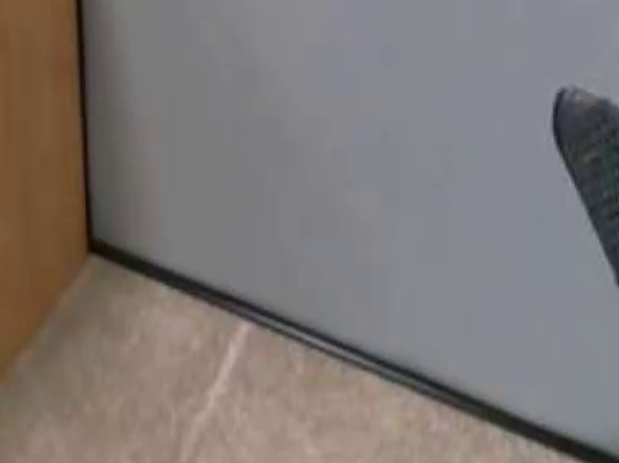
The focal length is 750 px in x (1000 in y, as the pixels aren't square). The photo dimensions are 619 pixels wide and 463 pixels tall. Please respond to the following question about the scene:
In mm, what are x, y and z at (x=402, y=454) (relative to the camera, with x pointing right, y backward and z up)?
(77, -708, -145)

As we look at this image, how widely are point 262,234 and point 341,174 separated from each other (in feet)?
0.346

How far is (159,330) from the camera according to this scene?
765 mm

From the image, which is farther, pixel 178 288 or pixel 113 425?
pixel 178 288

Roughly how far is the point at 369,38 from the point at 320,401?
0.861ft

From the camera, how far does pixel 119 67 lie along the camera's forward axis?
0.731 metres

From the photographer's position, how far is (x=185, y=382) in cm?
72.3

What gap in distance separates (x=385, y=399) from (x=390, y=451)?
5.1 cm

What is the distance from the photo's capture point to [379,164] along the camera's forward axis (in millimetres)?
682

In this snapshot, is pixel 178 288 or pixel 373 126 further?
pixel 178 288

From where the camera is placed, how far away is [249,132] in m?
0.713

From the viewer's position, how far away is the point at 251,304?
0.800 metres

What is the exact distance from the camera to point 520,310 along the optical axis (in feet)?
2.301

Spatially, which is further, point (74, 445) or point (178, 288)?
point (178, 288)

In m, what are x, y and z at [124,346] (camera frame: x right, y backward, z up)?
(-0.186, -0.740, -0.086)

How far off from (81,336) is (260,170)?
0.727 feet

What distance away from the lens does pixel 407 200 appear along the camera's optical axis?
69.1 cm

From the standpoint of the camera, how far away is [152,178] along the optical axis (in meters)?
0.775

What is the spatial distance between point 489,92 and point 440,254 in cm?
12.8

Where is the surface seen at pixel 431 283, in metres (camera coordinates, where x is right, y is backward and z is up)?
(0.107, -0.719, -0.033)

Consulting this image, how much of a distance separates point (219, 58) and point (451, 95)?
8.19 inches
